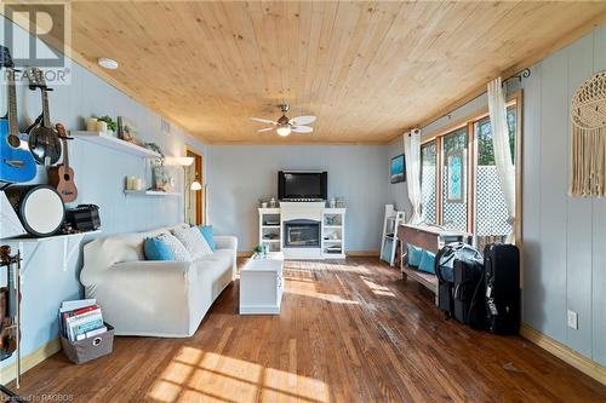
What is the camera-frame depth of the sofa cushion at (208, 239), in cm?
471.1
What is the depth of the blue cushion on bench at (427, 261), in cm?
437.7
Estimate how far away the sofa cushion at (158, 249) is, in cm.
321.7
